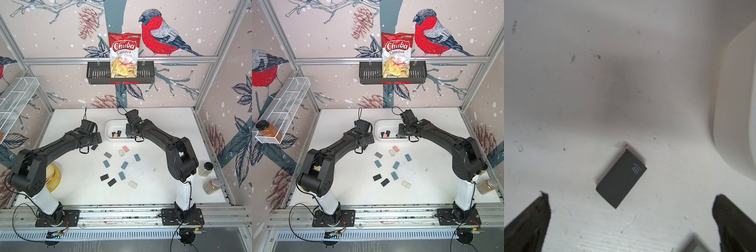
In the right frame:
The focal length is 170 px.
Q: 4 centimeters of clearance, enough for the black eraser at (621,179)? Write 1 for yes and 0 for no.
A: 1
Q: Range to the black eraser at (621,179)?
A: About 16 centimeters.
